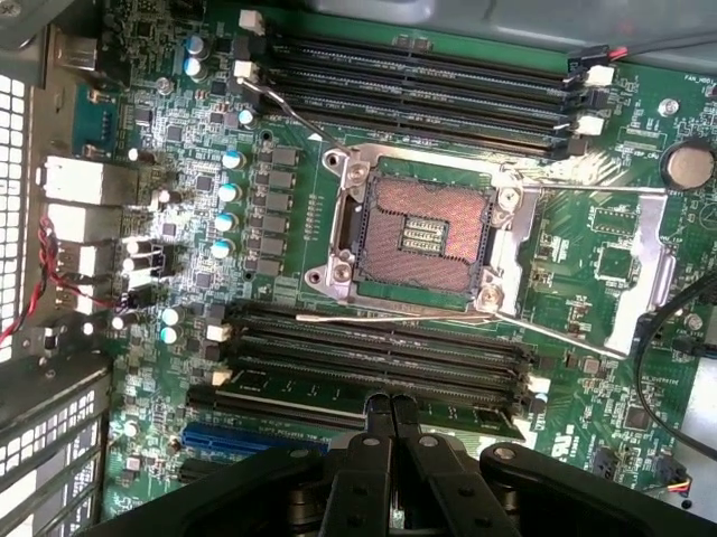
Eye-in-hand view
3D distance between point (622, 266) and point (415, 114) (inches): 4.8
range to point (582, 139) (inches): 7.1
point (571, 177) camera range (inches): 7.9
